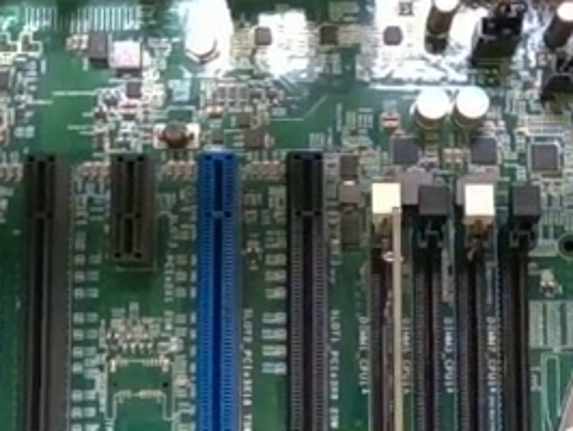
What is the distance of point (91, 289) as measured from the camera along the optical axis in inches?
8.13

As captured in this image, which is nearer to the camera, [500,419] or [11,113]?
[500,419]

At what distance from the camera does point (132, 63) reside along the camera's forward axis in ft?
0.713

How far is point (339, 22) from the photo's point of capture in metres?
0.217

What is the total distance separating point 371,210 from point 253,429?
0.059 metres

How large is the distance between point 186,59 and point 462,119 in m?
0.069

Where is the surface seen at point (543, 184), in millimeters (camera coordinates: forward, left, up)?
(206, -63, 8)

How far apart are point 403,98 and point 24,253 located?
0.099 meters

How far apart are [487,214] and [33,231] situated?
0.107 meters

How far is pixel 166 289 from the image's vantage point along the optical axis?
205 mm

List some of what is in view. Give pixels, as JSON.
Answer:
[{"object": "ram", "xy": [399, 427]}]

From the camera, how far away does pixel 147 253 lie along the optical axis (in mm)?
202

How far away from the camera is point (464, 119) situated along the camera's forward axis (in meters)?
0.204

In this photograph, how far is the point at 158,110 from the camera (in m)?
0.215

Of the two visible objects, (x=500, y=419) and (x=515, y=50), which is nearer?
(x=500, y=419)

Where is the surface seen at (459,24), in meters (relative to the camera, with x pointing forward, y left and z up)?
(0.215, -0.043, 0.047)

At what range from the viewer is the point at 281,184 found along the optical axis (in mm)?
209
